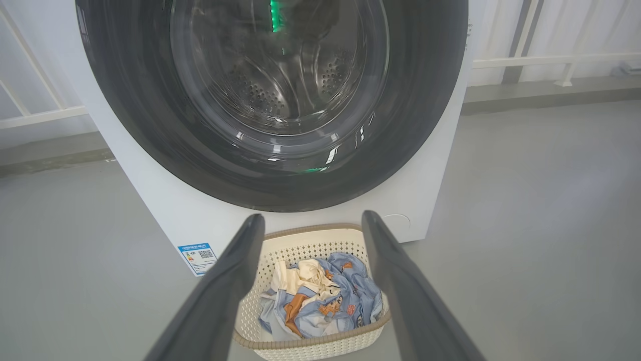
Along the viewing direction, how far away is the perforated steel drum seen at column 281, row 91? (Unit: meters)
0.42 metres
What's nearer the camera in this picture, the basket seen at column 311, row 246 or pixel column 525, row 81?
The basket seen at column 311, row 246
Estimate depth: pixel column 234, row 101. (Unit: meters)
0.41 metres
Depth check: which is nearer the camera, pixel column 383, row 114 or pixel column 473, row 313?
Pixel column 383, row 114
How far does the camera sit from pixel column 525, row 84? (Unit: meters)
1.37 metres
